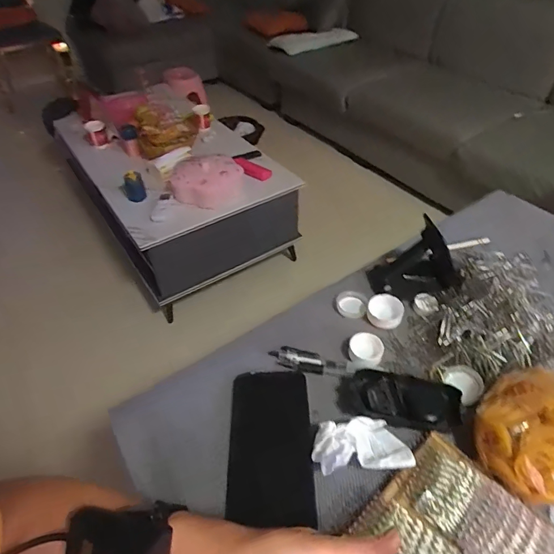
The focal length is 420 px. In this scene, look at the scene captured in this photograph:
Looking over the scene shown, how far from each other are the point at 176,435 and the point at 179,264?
37.09 inches

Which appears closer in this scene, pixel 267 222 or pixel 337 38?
pixel 267 222

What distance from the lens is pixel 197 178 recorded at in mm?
1321

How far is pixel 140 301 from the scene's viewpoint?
1625 mm

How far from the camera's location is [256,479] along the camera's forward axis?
1.403 ft

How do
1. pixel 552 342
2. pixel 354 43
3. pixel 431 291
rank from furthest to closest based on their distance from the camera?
pixel 354 43
pixel 431 291
pixel 552 342

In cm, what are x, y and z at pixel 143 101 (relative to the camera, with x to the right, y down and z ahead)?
(-57.3, -75.5, 179.5)

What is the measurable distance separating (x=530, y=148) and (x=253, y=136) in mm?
1237

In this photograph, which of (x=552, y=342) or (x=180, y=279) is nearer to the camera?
(x=552, y=342)

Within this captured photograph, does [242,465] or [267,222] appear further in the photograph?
[267,222]

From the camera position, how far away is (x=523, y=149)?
6.131ft

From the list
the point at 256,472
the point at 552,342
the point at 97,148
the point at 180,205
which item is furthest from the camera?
the point at 97,148

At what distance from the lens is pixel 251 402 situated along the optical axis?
45.9 cm

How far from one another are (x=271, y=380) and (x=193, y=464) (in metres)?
0.117

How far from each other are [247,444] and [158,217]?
0.986 m

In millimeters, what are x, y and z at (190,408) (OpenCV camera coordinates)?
(-94, 142, 451)

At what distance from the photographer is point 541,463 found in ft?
1.167

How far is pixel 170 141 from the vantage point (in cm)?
155.7

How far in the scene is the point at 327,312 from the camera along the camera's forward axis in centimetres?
55.1

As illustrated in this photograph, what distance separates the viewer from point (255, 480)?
42.8cm

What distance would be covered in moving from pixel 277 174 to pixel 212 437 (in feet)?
3.857

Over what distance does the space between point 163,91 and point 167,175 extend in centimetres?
84.6

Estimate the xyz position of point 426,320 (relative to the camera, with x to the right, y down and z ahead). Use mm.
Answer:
(189, 56, 530)
